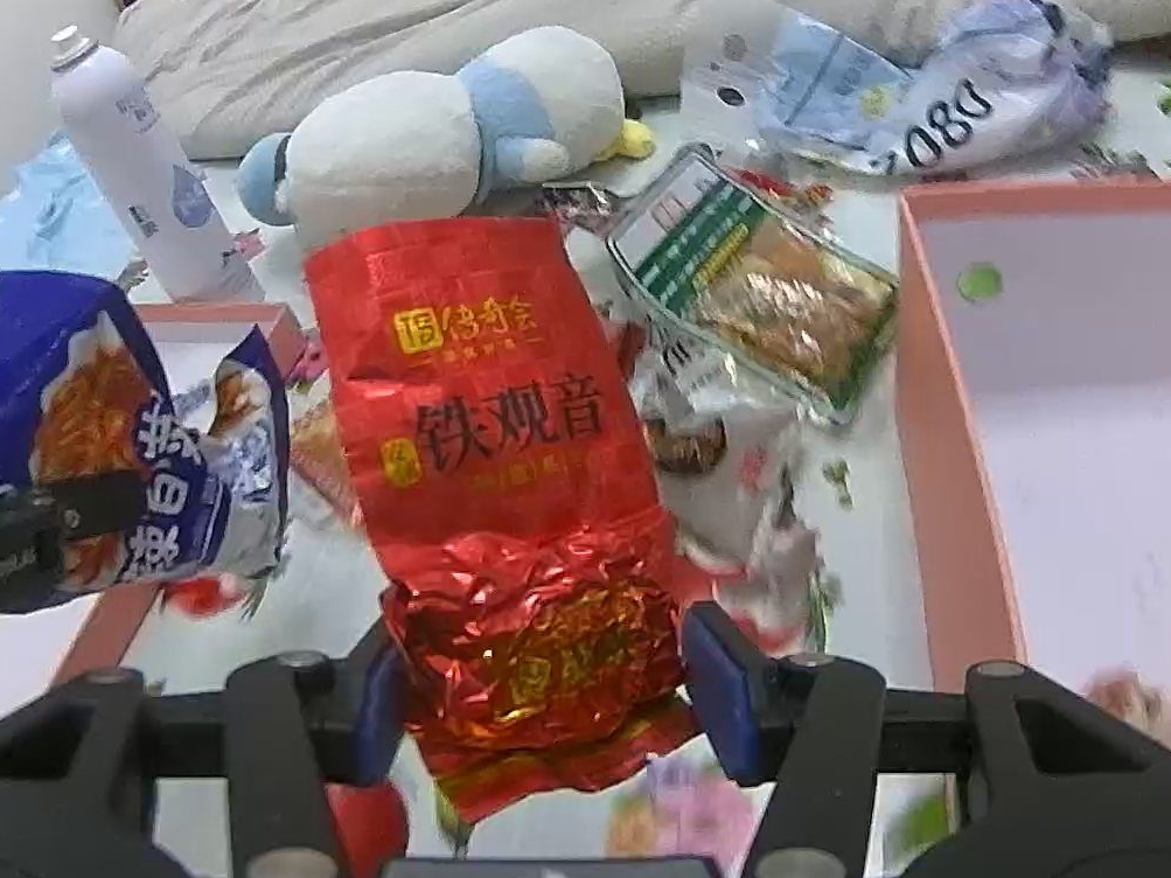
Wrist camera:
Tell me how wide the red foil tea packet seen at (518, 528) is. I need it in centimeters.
4.8 cm.
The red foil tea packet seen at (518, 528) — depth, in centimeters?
13.3 cm.
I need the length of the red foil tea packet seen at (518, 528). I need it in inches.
3.4 in.
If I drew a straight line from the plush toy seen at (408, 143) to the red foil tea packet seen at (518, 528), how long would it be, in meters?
0.415 m.
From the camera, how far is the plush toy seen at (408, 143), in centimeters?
49.8 cm.
